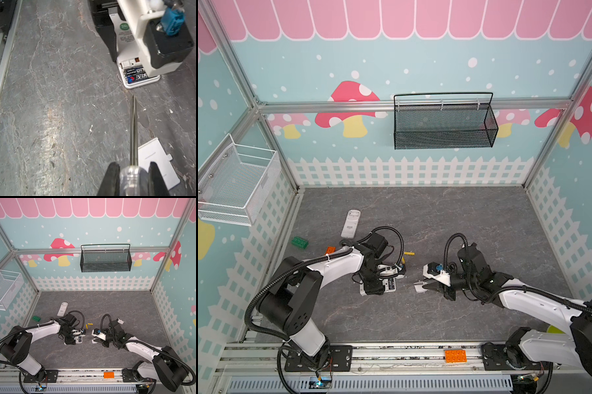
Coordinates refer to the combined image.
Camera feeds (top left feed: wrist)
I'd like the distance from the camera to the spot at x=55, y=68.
About 27.4 centimeters.

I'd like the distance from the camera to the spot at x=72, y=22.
About 31.2 centimeters.

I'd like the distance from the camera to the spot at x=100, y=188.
About 7.9 centimeters.

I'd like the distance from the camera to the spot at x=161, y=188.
About 7.2 centimeters.

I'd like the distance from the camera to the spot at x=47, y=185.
About 21.0 centimeters.

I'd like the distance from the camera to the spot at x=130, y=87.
About 24.0 centimeters.

